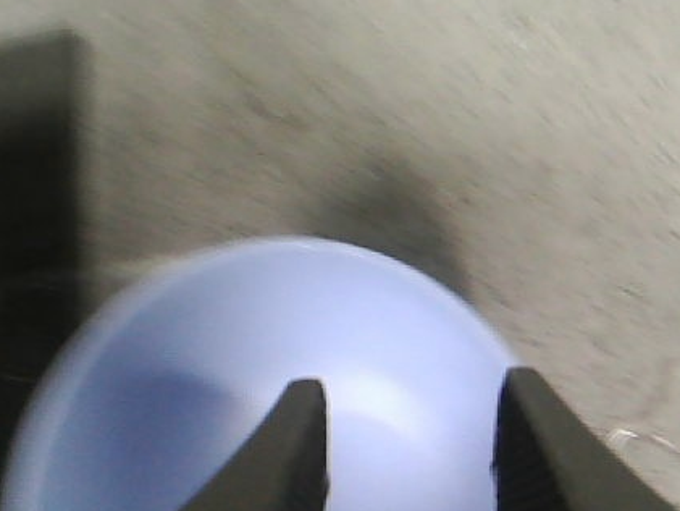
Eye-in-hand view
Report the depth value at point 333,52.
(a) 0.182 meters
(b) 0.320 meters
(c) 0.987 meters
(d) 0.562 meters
(b)
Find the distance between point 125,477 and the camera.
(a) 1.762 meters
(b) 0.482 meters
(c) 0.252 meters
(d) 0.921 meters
(c)
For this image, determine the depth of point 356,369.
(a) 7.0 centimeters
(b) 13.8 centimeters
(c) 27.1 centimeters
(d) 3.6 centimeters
(c)
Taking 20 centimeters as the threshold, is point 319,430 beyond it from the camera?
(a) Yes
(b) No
(b)
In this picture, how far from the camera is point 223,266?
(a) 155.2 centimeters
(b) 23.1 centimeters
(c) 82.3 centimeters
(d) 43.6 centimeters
(b)
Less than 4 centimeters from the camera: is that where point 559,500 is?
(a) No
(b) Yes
(a)
